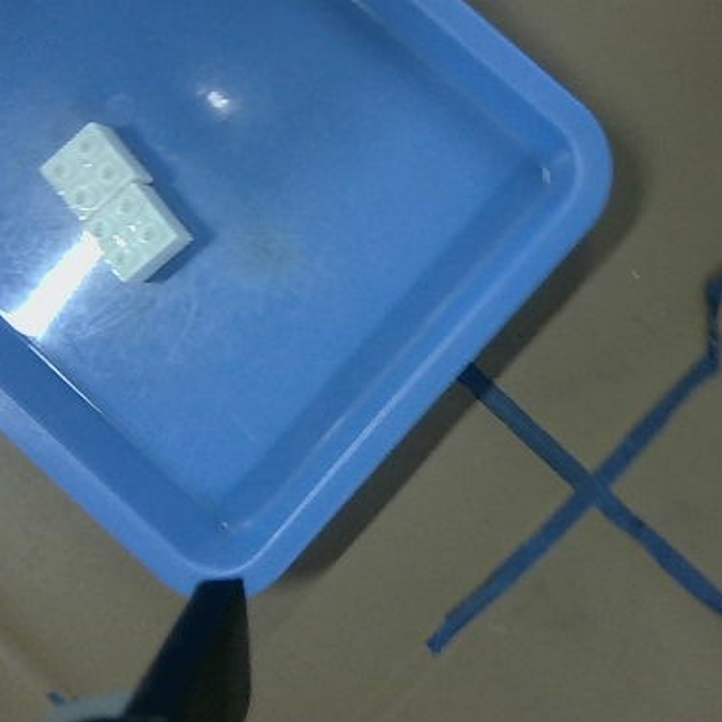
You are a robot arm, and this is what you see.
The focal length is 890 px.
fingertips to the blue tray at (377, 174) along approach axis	24.5 centimetres
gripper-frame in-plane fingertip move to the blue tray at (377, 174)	4.4 centimetres left, then 7.6 centimetres up
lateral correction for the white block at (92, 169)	left
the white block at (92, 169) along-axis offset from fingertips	23.8 centimetres
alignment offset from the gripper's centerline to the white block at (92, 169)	16.8 centimetres left, then 7.8 centimetres up
